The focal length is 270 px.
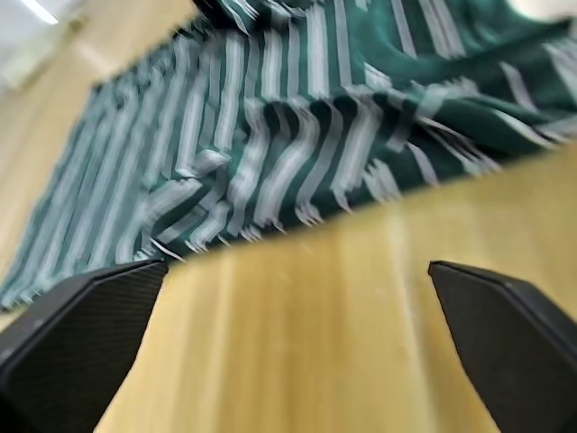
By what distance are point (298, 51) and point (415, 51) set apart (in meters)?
0.084

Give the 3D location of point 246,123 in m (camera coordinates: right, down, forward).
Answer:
(-0.032, -0.078, 0.190)

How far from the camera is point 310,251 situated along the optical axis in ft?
0.461

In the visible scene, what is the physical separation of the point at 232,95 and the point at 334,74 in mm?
85

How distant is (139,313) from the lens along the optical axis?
3.10 inches

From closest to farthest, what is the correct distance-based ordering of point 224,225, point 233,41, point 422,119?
1. point 422,119
2. point 224,225
3. point 233,41

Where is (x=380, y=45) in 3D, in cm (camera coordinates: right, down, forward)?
(5.2, -11.3, 16.3)

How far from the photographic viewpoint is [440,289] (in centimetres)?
8.6

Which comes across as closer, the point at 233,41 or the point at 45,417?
the point at 45,417

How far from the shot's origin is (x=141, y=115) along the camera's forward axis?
272 mm

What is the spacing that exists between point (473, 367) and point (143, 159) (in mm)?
264

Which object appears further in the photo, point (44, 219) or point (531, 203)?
point (44, 219)

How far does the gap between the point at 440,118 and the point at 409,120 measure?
0.014 metres

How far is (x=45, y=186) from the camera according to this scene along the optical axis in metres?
0.306

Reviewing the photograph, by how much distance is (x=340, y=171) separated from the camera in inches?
5.71

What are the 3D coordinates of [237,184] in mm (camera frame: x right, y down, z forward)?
(-34, -31, 170)

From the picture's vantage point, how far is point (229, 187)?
0.568 feet

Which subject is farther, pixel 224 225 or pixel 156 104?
pixel 156 104

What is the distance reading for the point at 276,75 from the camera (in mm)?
198

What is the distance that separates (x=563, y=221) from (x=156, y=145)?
0.268m

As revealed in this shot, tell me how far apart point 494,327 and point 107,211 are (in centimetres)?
26.7

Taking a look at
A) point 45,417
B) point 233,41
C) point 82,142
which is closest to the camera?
point 45,417

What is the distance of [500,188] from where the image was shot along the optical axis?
11.2 cm
